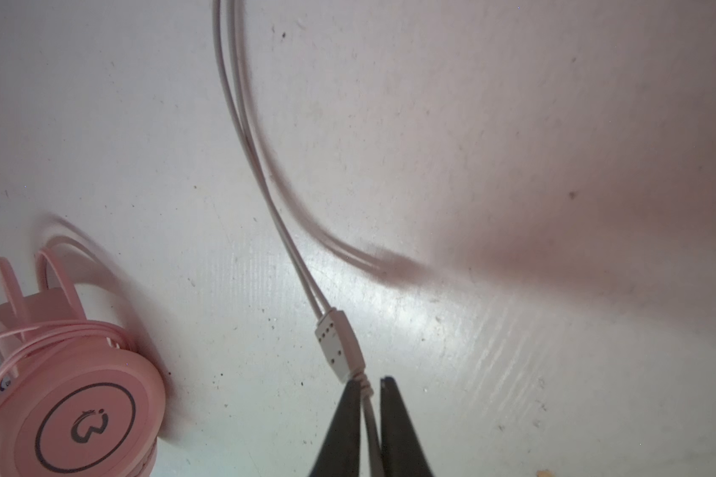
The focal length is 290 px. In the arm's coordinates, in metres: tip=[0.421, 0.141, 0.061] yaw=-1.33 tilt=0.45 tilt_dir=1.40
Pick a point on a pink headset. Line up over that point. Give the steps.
Pink headset: at (68, 401)
Where the gripper would land: (407, 318)
Error right in the image: about -0.228 m
Error up in the image: about -0.091 m
Image right, in the arm's axes = (cos(yaw), sin(yaw)) = (cos(-1.33), sin(-1.33)) = (0.238, -0.971)
Image up, in the arm's axes = (-sin(yaw), cos(yaw)) = (0.971, 0.238)
Move = error right * image right + error up * image up = -0.228 * (0.238, -0.971) + (-0.091) * (0.971, 0.238) = (-0.143, 0.200) m
New position = tip + move = (0.421, 0.141) + (-0.143, 0.200) = (0.278, 0.341) m
Distance to move = sqrt((-0.143)^2 + 0.200^2) = 0.246 m
Lined up to begin with (within 0.02 m)? 0.246 >= 0.02, so no
